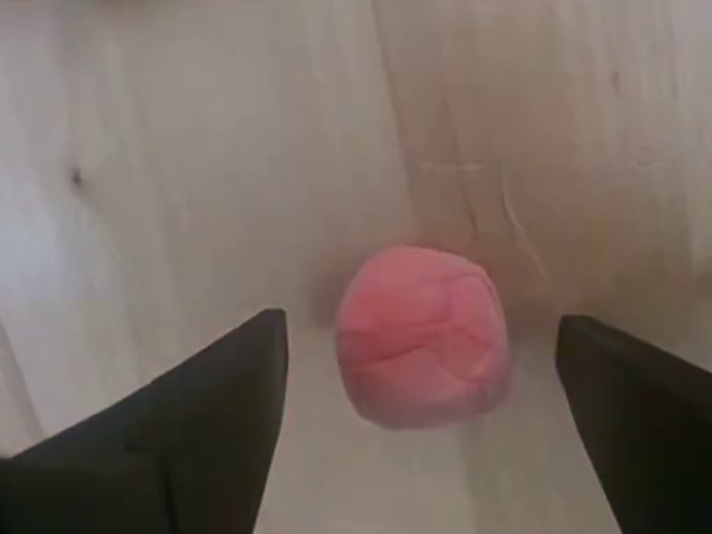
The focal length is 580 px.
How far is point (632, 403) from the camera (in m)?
0.082
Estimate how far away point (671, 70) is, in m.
0.086
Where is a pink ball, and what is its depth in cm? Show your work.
Pixel: (419, 337)
Endpoints: (422, 248), (422, 428)
Span in the image = 428 - 248 = 180 px
Physical span ≈ 2.8 cm
Depth = focal length * physical span / span in the image = 580 * 2.8 / 180 = 9.0 cm
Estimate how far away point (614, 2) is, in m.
0.084
